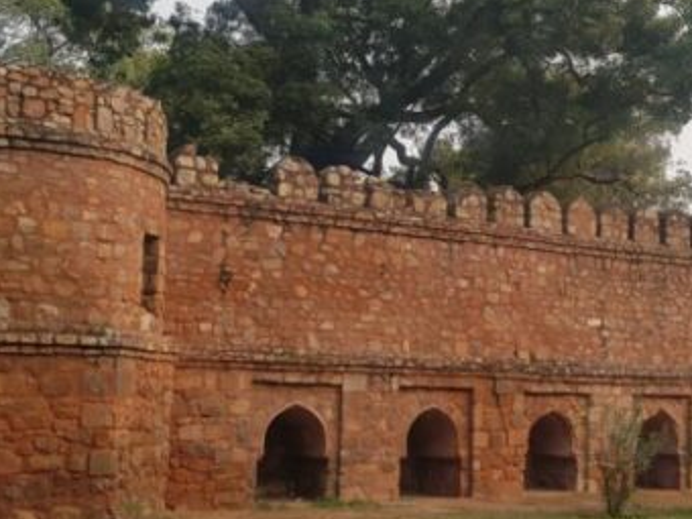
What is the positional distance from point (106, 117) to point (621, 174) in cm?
1780

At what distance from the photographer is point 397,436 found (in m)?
15.4

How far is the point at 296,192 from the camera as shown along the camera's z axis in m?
15.0

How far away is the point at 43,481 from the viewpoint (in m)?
11.2

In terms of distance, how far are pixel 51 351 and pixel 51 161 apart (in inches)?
65.5

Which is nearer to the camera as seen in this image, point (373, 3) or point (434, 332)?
point (434, 332)

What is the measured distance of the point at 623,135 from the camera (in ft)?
86.8

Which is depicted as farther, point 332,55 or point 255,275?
point 332,55

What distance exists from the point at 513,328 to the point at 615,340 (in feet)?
6.00

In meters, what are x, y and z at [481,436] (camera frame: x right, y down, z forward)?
(1.71, 2.23, 16.18)

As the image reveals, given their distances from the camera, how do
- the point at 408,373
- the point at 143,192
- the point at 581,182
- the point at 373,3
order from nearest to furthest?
the point at 143,192 < the point at 408,373 < the point at 373,3 < the point at 581,182

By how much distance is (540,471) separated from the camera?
17.4m

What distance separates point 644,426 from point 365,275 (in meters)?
5.33

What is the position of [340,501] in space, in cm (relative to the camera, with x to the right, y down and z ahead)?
(-5, 276, 1480)

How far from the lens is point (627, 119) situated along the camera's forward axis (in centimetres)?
2373

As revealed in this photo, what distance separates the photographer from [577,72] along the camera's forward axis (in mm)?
23231

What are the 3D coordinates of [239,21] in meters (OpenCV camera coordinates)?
(-2.04, -4.60, 25.30)

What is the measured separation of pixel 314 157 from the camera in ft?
79.5

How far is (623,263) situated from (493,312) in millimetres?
2431

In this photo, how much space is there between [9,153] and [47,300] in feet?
4.28

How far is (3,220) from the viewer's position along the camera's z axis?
11.4m

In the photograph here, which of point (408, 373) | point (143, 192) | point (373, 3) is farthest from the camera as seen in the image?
point (373, 3)
